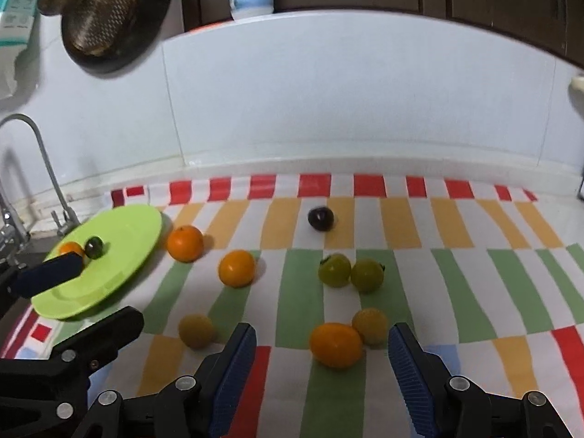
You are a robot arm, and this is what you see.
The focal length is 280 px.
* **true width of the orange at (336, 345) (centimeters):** 3.5
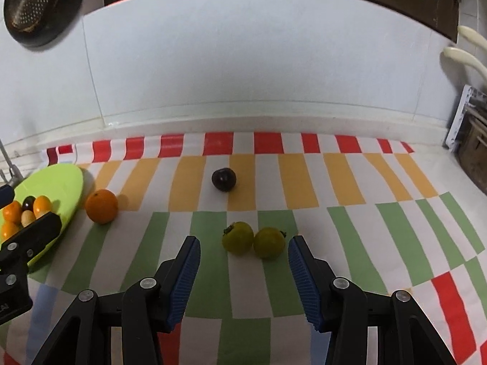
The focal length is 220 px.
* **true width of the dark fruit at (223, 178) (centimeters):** 2.8
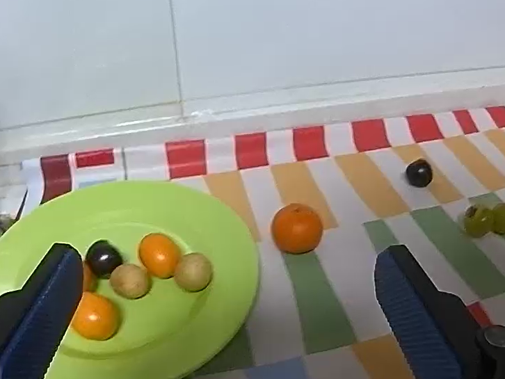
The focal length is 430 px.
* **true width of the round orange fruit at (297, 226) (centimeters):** 4.0
